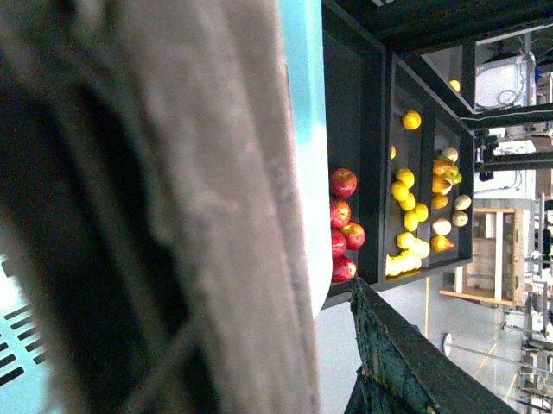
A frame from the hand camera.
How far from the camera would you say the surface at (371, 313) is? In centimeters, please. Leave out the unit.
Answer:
8.2
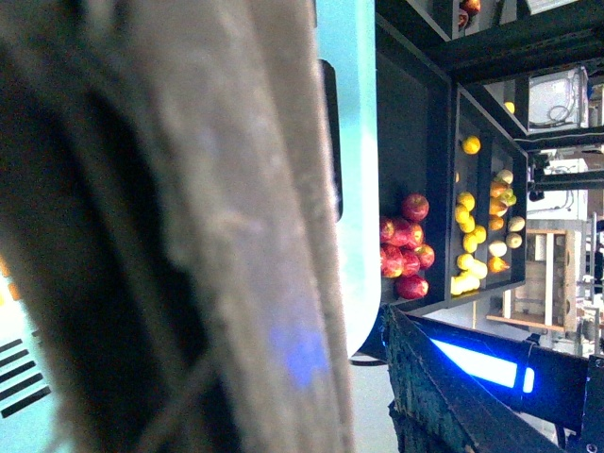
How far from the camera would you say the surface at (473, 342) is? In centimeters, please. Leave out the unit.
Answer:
30.4
